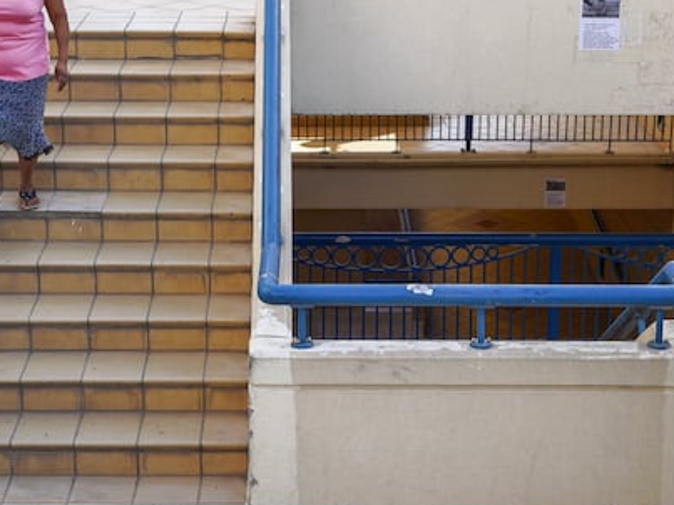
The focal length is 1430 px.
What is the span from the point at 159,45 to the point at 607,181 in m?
8.14

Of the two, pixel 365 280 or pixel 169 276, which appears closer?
pixel 169 276

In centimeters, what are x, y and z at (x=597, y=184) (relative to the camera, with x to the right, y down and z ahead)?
(284, -74, 1563)

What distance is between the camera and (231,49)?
8.74 metres

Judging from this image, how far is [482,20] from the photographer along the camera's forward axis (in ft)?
28.9

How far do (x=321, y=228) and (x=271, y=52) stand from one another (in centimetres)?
1190

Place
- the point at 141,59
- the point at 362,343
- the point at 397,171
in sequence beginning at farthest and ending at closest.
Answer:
the point at 397,171
the point at 141,59
the point at 362,343

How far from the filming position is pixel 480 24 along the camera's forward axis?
28.9 feet

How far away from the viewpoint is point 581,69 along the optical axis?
8922 mm

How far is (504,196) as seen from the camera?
50.8 ft

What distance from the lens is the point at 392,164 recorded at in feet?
50.3

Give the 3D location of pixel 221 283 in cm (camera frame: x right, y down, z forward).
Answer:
(-59, 16, 738)

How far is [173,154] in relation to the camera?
798 cm

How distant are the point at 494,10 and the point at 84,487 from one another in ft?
13.1

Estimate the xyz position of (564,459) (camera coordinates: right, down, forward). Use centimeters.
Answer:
(95, 86, 604)

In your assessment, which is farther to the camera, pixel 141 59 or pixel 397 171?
pixel 397 171

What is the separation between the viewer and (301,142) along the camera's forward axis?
16142mm

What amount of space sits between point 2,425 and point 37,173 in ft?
5.47

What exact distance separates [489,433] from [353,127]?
36.0 ft

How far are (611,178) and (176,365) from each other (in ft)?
31.5

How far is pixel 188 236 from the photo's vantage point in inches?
300

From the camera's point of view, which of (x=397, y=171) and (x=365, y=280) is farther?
(x=397, y=171)

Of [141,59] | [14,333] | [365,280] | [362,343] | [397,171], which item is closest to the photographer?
[362,343]
